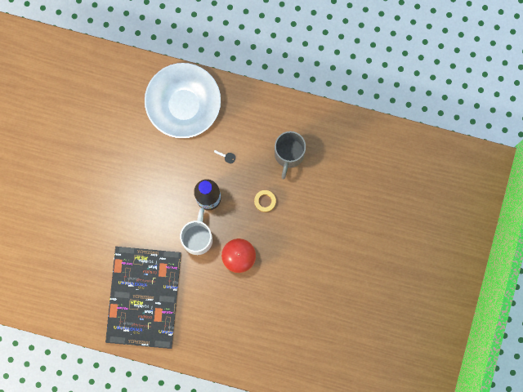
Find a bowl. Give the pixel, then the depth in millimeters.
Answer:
(182, 100), 3827 millimeters

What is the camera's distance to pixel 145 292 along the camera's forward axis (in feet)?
12.357

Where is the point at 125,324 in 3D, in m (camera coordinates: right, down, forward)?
(-0.327, 0.309, 3.758)

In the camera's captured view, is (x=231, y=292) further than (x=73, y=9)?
No

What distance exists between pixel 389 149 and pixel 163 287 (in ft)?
2.113

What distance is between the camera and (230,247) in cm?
372.4

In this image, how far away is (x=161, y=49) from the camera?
4710 millimetres

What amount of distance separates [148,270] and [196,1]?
4.028 ft

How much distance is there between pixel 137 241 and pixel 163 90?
0.374 m

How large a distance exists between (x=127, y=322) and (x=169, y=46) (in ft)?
3.990

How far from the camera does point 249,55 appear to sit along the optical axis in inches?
185.35

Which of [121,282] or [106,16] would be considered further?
[106,16]

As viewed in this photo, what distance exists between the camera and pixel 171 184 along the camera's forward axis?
380.8cm

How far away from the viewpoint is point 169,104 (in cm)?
382.6

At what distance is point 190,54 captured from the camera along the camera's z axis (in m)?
4.708

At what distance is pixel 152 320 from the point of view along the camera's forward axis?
3759 millimetres

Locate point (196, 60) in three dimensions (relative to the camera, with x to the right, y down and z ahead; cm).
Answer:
(-19.6, -40.9, 470.6)
